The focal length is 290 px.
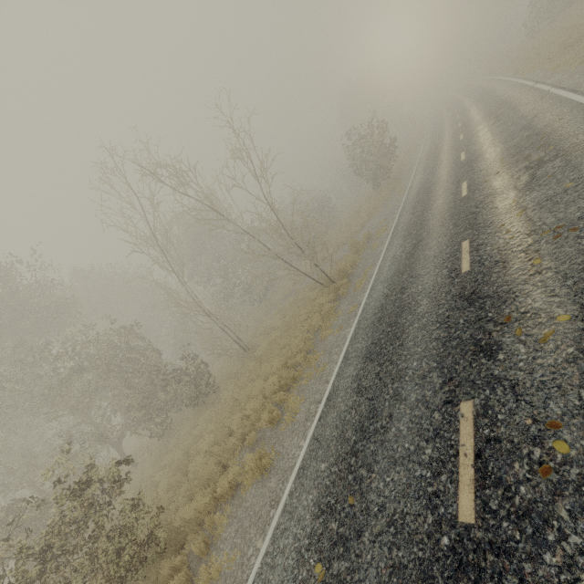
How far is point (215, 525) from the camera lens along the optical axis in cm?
702

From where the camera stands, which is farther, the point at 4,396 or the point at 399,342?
the point at 4,396

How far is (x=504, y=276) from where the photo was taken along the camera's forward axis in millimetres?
5477

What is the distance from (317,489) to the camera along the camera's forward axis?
5.09 metres

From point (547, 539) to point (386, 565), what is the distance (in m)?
1.70

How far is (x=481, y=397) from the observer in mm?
3992

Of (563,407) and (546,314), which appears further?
(546,314)

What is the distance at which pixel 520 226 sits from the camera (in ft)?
20.6

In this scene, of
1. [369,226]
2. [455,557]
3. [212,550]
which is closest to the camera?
[455,557]

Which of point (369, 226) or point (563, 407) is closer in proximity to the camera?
point (563, 407)

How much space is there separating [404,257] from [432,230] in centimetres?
129

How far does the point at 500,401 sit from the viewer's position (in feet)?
12.3

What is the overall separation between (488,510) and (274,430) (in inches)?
244

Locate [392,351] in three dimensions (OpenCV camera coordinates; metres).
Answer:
(2.21, 1.31, 6.40)

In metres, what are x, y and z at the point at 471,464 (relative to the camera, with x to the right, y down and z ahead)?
(2.12, 2.03, 3.45)

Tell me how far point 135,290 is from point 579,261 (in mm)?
32993

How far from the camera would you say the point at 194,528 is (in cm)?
755

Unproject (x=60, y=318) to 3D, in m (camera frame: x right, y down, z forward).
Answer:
(-13.90, 1.56, 17.55)

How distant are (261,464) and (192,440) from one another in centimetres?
717

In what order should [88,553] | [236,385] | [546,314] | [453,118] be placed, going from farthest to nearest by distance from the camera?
[453,118]
[236,385]
[88,553]
[546,314]

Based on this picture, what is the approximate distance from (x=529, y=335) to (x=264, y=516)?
5.86m

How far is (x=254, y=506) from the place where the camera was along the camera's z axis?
6430 millimetres

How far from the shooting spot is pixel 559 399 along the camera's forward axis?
10.8 feet
